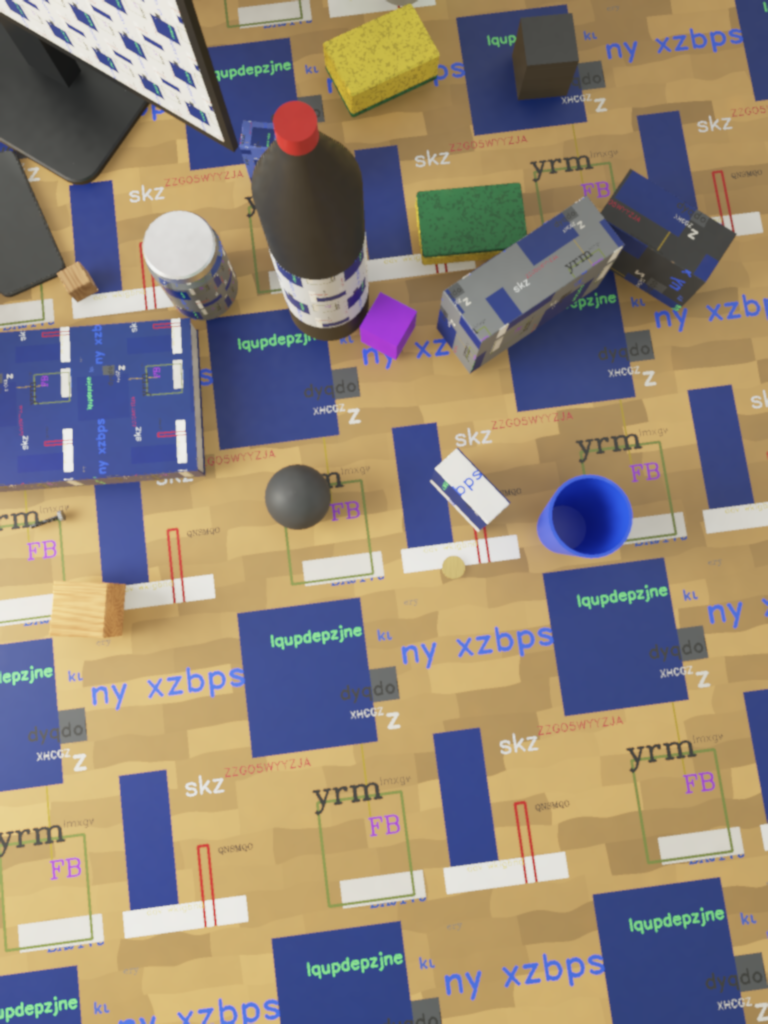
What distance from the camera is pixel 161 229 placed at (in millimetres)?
725

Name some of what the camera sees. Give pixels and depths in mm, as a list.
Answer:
- sponge [381, 60]: 818 mm

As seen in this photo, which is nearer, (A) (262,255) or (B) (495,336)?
(B) (495,336)

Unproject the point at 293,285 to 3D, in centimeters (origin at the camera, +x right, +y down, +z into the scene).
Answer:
(-8.3, -20.7, 69.2)

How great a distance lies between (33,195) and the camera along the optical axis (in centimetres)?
83.4

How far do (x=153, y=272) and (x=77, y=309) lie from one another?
5.53 inches

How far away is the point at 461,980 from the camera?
29.16 inches

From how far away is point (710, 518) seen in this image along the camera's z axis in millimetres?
796

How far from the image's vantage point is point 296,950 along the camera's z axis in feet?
2.442

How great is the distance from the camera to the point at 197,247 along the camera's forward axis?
2.371 feet

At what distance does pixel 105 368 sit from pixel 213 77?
11.77 inches

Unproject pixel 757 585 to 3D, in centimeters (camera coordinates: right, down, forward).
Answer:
(38.9, 7.6, 78.7)

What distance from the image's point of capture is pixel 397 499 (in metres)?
0.799

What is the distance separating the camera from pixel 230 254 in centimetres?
83.3

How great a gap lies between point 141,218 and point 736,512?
2.359ft

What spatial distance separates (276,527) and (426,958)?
45.3 cm

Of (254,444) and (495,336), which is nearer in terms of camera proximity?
(495,336)

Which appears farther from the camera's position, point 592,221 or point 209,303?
point 209,303
